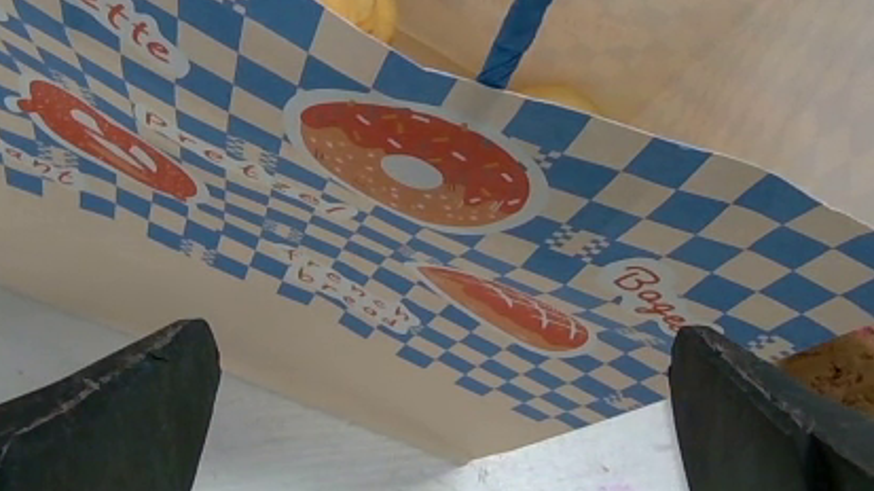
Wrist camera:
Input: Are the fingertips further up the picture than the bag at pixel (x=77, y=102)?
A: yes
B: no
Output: B
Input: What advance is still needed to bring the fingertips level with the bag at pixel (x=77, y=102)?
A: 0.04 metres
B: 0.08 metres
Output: B
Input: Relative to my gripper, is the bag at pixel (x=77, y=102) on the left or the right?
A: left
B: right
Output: A
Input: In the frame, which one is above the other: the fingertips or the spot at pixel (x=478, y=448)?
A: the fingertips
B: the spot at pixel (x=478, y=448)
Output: A
